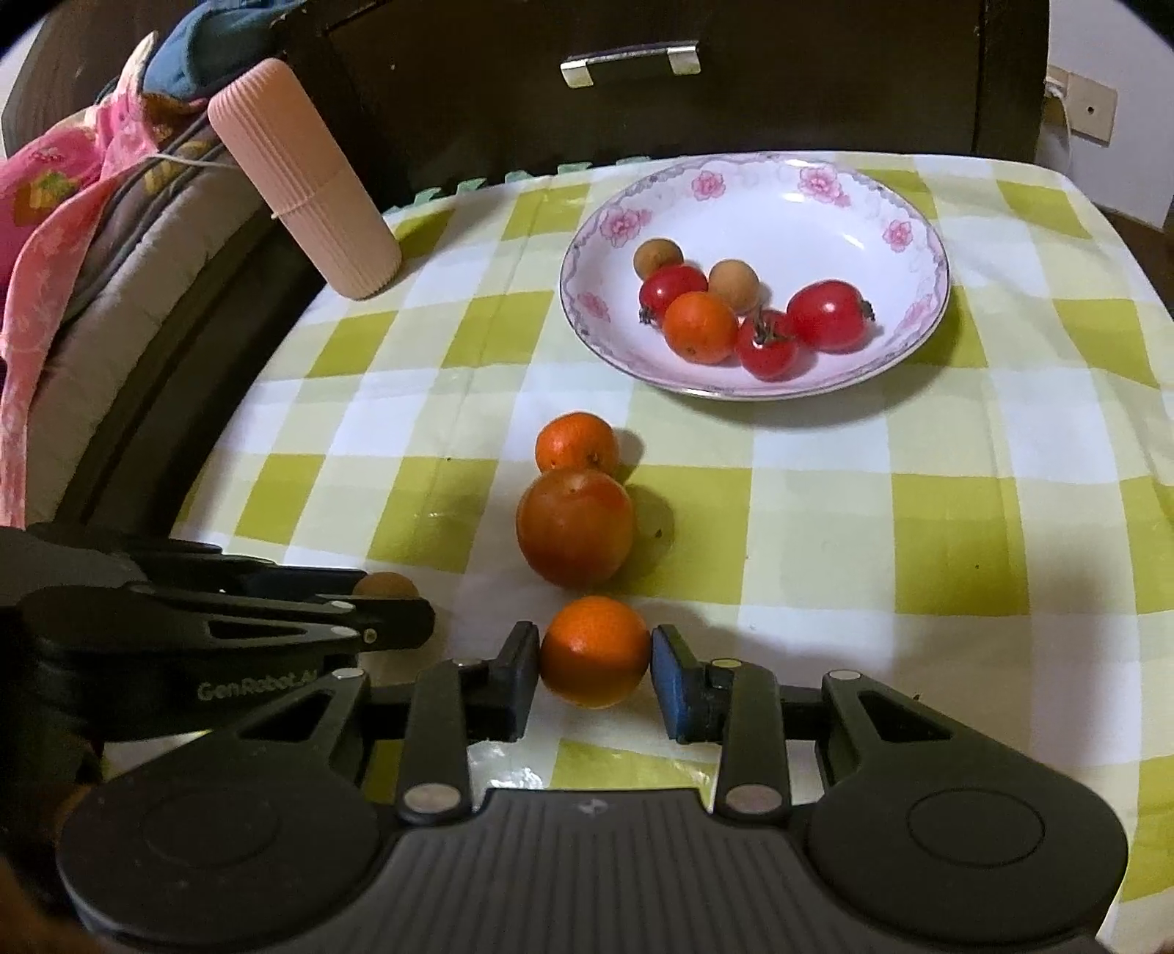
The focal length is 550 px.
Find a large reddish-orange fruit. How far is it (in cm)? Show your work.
Position in the image: (577, 528)
Edge pixels: (516, 528), (635, 528)
Apparent span = 635 - 516 = 119 px
Actual span ≈ 4.2 cm
Distance = focal length · actual span / apparent span = 550 · 4.2 / 119 = 19.4 cm
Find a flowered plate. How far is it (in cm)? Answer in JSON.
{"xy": [815, 219], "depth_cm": 24.8}
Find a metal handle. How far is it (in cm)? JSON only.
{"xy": [630, 62], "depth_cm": 25.6}
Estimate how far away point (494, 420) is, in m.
0.26
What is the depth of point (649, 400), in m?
0.24
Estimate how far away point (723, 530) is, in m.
0.20
